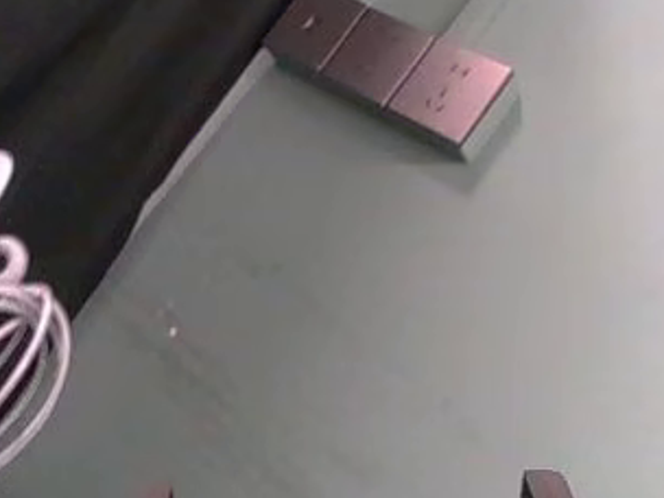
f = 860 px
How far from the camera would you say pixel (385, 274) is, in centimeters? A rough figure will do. 79 centimeters.
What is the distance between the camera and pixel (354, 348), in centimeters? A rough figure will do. 77 centimeters.
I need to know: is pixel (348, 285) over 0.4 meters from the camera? Yep.
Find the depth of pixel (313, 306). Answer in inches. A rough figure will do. 32 inches.
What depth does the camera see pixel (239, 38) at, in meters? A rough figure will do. 0.89 meters.
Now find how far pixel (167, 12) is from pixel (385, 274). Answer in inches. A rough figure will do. 14 inches.
